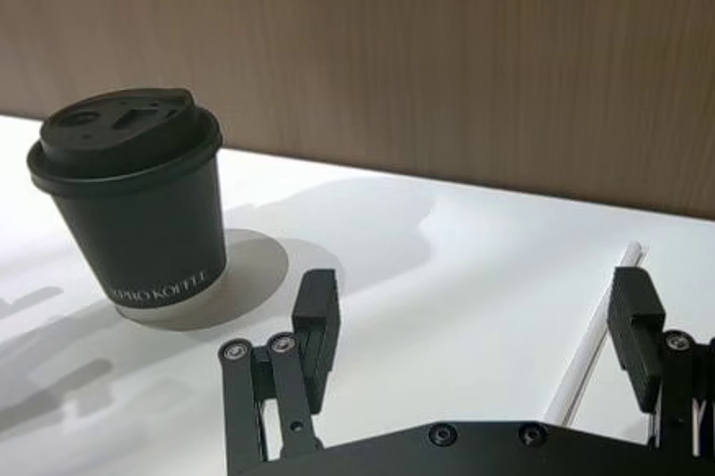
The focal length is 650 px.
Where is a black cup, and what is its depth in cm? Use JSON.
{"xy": [123, 159], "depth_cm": 29.3}
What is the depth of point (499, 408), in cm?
30.9
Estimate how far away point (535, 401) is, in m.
0.312
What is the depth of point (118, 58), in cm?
51.3
